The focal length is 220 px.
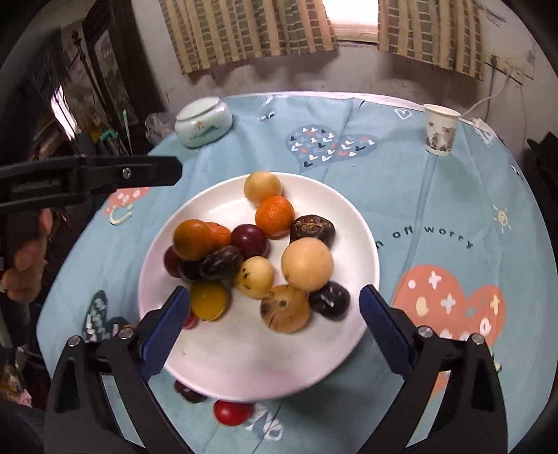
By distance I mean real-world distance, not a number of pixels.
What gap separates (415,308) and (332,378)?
101 millimetres

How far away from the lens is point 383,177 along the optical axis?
0.275 meters

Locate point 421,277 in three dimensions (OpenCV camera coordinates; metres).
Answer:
(0.149, 0.050, 0.179)

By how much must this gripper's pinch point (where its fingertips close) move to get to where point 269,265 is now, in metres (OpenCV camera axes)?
(-0.007, -0.004, 0.059)

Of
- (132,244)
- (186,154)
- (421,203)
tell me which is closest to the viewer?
(421,203)

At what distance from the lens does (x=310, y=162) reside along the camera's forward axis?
32.5 cm

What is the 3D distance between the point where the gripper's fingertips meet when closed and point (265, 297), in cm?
4.6

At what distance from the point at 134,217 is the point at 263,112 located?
0.379m

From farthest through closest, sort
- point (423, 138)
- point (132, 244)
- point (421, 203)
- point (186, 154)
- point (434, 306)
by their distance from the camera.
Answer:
point (186, 154)
point (423, 138)
point (132, 244)
point (421, 203)
point (434, 306)

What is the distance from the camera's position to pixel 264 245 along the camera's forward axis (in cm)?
21.0

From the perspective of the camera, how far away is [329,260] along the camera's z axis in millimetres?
162

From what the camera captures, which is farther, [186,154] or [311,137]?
[186,154]

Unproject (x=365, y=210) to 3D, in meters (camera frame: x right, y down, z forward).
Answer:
(0.110, -0.022, 0.249)

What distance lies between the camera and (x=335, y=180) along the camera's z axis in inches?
11.41

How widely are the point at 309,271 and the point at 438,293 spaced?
0.143 metres

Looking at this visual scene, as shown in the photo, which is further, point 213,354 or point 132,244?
point 132,244

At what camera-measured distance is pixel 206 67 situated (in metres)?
0.848

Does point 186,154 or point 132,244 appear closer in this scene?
point 132,244

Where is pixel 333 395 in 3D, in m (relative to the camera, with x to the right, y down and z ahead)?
(0.049, 0.142, 0.137)

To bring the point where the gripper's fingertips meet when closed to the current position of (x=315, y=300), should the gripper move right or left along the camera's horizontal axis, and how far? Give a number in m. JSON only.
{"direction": "right", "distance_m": 0.031}

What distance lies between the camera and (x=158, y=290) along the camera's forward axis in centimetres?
21.7

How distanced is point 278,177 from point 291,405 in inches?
9.85

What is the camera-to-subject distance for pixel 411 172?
0.269 metres

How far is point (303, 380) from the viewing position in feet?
0.419

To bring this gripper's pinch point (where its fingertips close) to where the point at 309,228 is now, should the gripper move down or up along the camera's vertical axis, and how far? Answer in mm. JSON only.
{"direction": "up", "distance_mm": 36}

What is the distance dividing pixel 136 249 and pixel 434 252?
0.400 m

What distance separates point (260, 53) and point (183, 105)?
77.8cm
